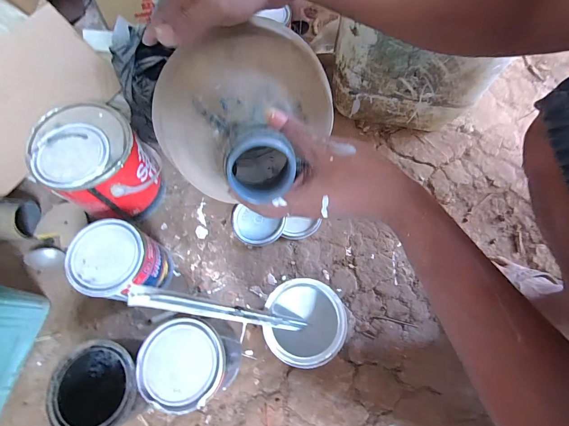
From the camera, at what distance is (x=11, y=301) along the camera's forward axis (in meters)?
0.45

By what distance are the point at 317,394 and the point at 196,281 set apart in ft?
0.89

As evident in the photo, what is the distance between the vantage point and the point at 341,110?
2.131 feet

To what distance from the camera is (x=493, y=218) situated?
591mm

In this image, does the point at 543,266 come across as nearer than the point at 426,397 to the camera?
No

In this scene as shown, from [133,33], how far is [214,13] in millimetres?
453

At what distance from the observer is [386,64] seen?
1.624 feet

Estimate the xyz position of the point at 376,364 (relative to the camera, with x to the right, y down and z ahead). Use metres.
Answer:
(0.149, 0.247, 0.494)

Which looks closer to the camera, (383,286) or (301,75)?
(301,75)

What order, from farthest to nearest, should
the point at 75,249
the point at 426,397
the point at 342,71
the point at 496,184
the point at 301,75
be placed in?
the point at 496,184 → the point at 342,71 → the point at 426,397 → the point at 75,249 → the point at 301,75

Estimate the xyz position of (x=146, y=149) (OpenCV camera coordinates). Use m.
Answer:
(-0.271, -0.124, 0.598)

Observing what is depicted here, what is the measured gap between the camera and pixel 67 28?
564 mm

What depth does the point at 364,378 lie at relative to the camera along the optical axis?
0.48m

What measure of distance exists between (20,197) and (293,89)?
56.5 cm

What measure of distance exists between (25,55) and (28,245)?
335 millimetres

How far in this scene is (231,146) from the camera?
239 mm

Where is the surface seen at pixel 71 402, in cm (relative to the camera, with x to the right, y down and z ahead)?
(-28.5, 25.4, 40.7)

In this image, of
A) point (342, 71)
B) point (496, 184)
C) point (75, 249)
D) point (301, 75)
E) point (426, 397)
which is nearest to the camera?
point (301, 75)

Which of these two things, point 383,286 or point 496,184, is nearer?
point 383,286

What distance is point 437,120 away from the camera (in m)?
0.60

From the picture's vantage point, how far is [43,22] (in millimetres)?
537

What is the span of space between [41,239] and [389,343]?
2.129ft

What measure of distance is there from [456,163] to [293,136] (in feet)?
1.66
